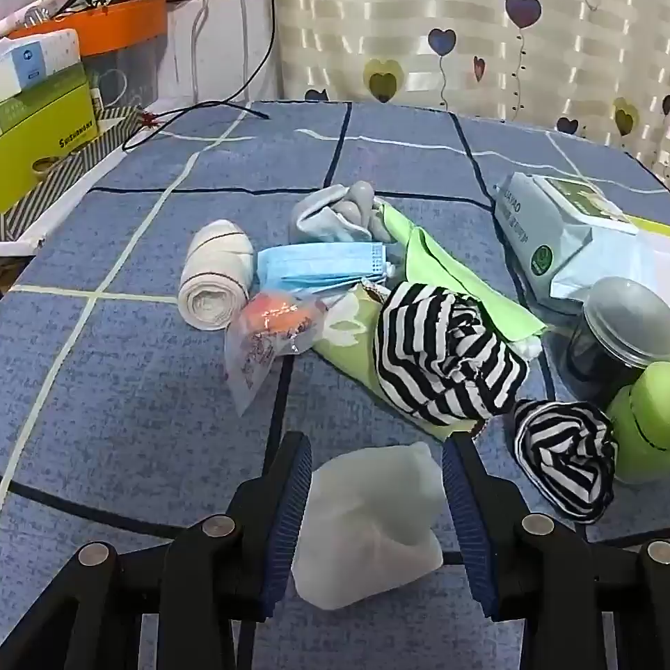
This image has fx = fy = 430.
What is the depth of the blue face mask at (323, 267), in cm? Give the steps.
Physical size: about 8.3 cm
Endpoints: (257, 274), (386, 262)
Size in pixels = sqrt((386 - 257)^2 + (274 - 262)^2) = 130 px
Distance from the camera = focal length * physical size / size in pixels = 430 * 8.3 / 130 = 27.5 cm
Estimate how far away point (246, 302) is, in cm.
26.2
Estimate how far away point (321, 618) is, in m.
0.16
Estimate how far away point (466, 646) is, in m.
0.15
